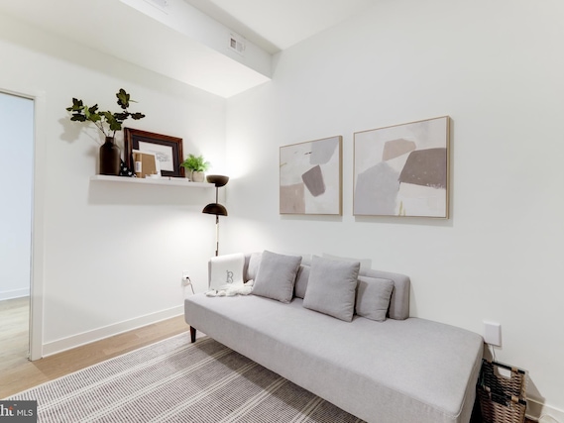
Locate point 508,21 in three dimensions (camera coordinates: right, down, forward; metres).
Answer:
(1.40, -1.17, 1.72)

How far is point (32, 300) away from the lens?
2.27 meters

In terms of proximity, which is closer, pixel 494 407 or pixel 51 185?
pixel 494 407

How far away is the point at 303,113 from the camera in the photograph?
2769 mm

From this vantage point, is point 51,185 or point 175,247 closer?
point 51,185

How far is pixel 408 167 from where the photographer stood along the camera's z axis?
6.80 feet

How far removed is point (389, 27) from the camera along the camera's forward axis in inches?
87.3

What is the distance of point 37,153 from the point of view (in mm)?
2273

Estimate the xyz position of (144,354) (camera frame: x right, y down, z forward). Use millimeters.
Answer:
(-1146, 1188, 2361)

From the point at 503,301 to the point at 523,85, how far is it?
4.36ft

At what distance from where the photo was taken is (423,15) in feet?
6.74

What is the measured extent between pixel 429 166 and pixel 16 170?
12.8 ft

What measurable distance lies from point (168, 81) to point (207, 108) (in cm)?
51

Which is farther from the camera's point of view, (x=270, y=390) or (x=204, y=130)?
(x=204, y=130)

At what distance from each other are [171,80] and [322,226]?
229 cm

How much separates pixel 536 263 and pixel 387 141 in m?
1.22

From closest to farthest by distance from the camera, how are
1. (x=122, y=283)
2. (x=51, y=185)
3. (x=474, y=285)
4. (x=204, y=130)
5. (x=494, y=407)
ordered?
(x=494, y=407) → (x=474, y=285) → (x=51, y=185) → (x=122, y=283) → (x=204, y=130)

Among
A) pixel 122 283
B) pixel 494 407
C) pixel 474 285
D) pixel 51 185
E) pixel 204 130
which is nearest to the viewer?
pixel 494 407

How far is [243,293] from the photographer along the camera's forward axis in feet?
8.33

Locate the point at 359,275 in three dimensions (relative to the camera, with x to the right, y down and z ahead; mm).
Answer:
(623, 517, 2256)

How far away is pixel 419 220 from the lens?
2069 millimetres

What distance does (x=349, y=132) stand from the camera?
2.44m

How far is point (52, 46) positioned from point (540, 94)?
3.55 m
